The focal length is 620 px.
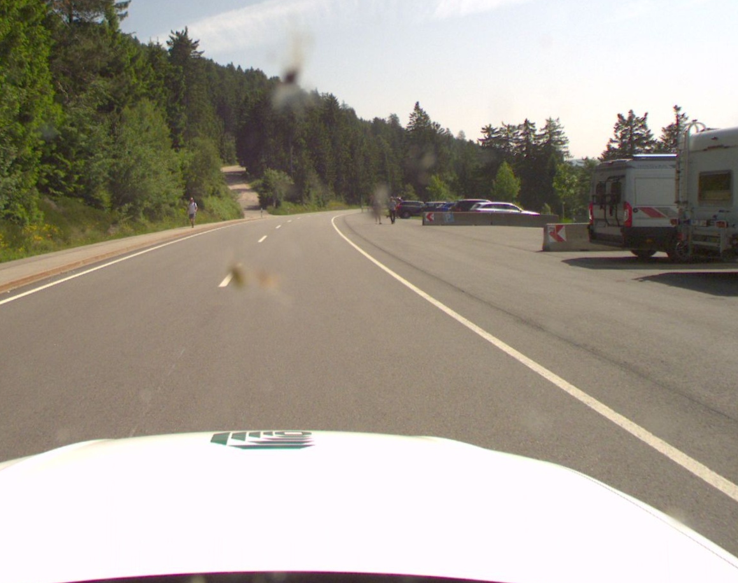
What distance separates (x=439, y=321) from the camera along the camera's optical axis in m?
8.19

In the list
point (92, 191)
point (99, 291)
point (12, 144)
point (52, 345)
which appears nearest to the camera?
point (52, 345)

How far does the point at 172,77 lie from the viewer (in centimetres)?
4847

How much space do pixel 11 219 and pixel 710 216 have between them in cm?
1994

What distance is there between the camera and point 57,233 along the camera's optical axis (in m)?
21.6

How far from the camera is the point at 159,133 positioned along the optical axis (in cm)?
3697

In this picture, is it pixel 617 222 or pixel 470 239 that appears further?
pixel 470 239

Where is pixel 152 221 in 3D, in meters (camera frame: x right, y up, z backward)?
(-13.11, 4.00, -35.08)

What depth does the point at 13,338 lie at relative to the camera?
6.65 m

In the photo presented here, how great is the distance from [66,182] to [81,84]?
943 centimetres

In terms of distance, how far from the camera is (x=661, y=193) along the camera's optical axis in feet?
51.8

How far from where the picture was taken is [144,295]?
32.1 ft

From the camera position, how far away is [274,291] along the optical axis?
10435 mm

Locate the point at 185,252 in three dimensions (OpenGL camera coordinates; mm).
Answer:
(-5567, 1091, -17832)

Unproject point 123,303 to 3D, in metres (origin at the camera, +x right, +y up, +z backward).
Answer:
(-3.74, -0.22, -8.92)

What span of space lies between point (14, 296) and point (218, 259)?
643 cm

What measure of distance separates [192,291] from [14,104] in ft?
43.9

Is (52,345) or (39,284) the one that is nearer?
(52,345)

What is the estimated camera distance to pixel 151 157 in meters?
32.8

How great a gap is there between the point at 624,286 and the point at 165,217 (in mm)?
31319

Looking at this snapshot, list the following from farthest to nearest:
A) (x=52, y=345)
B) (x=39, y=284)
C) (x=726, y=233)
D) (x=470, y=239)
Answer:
1. (x=470, y=239)
2. (x=726, y=233)
3. (x=39, y=284)
4. (x=52, y=345)

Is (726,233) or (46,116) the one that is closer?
(726,233)

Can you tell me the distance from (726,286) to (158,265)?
11505 mm
